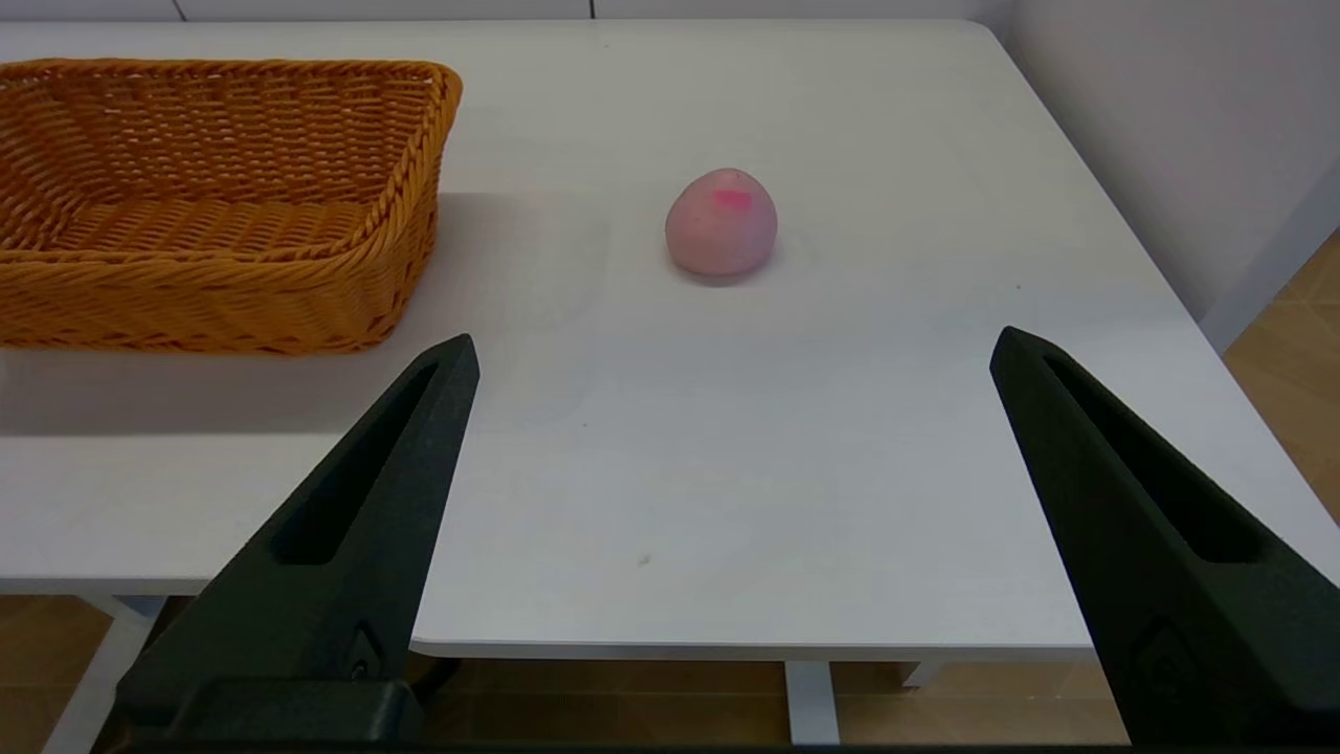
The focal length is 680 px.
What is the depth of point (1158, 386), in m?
0.330
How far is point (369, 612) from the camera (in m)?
0.079
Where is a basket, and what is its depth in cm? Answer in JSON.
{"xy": [209, 198], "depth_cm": 43.1}
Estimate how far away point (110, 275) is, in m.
0.275
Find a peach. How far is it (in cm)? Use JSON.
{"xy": [721, 223], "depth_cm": 35.9}
